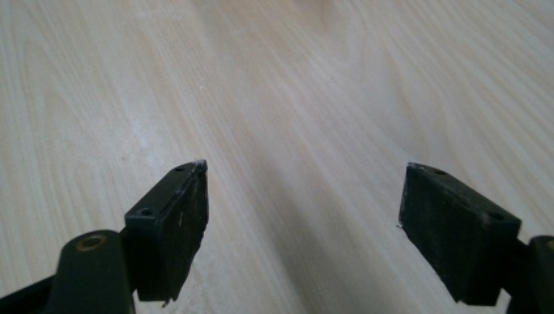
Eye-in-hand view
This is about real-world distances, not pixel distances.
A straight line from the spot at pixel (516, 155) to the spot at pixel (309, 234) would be 11.8 centimetres long.
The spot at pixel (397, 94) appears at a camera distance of 16.1 centimetres.
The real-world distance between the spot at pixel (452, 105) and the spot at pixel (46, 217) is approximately 23.4 centimetres.
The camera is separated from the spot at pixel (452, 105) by 15.8 centimetres.
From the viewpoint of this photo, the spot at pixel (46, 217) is 15.5 centimetres away.
